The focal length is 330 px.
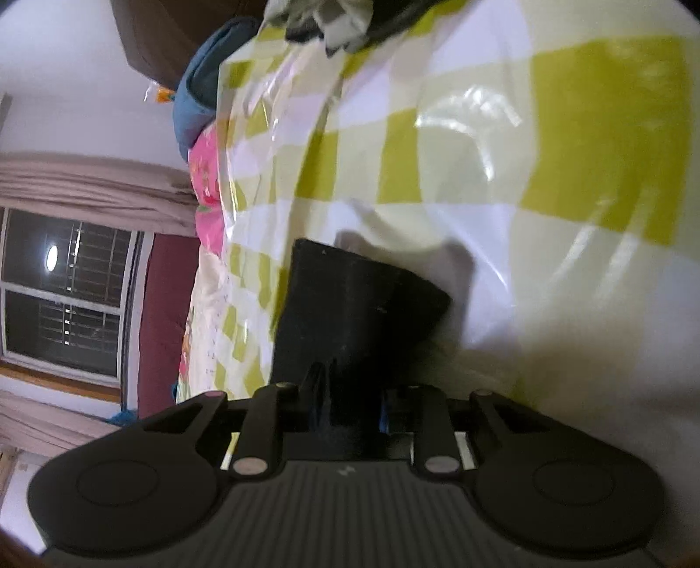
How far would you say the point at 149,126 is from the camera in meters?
1.632

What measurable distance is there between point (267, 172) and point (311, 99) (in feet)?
0.306

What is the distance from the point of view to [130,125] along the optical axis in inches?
61.83

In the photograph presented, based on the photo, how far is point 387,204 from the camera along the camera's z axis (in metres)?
0.143

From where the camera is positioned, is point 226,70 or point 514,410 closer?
point 514,410

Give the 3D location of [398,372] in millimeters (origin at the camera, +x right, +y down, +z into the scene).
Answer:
(20, 30, 125)

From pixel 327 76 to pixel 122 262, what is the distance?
2387mm

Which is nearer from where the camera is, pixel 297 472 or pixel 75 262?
pixel 297 472

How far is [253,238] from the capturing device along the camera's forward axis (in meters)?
0.335

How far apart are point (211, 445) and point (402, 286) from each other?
0.083 m

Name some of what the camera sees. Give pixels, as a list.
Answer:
- pants (350, 306)

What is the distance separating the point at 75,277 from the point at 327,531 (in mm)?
2728

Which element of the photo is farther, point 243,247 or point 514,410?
point 243,247

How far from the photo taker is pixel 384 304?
0.119 meters

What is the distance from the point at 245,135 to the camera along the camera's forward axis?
0.369m

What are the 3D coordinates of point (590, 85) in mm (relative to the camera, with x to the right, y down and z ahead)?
(72, -62, 61)

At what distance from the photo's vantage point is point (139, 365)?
194.7 centimetres

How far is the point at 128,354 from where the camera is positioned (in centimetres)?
198.1
